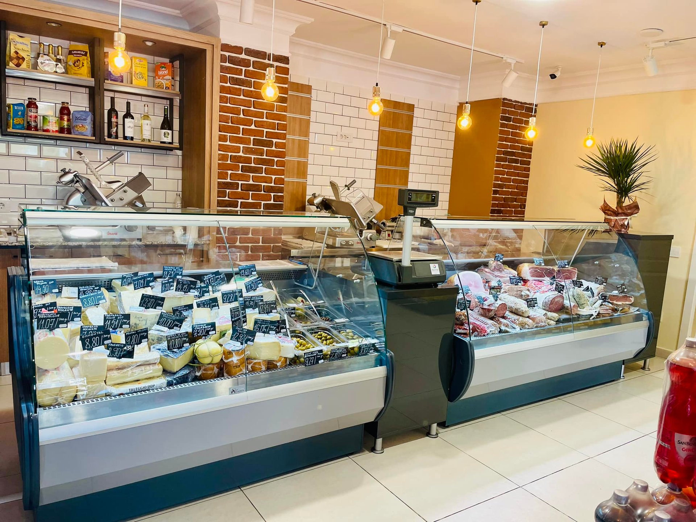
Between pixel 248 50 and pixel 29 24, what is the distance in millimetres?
1592

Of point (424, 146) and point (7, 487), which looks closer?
point (7, 487)

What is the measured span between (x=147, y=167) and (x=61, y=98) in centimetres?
84

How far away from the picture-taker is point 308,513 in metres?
2.24

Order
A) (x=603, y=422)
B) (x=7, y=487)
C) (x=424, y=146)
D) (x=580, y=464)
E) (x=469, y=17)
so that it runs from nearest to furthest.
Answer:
(x=7, y=487) → (x=580, y=464) → (x=603, y=422) → (x=469, y=17) → (x=424, y=146)

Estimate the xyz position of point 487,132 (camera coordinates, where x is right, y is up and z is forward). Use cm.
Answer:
(164, 152, 608)

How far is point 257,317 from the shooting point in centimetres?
237

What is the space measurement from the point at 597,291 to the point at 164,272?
3111 mm

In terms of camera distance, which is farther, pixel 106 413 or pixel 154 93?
pixel 154 93

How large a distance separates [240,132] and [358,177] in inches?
72.6

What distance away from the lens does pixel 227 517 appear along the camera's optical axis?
2.17m

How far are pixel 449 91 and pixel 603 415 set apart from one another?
437 cm

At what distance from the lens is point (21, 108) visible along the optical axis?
3963mm

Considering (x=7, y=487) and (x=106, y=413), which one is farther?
(x=7, y=487)

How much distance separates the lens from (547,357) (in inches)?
130

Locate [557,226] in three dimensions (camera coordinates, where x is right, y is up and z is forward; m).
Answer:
(1.55, 0.25, 3.80)

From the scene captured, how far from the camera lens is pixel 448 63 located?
18.7 ft

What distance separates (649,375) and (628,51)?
292 centimetres

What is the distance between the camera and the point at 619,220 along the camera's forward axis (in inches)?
172

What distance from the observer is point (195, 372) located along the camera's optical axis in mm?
2166

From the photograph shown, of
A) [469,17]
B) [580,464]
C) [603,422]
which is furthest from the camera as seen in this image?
[469,17]

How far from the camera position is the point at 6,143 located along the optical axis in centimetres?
406

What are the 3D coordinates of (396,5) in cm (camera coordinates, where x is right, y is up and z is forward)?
(37, 195, 394)
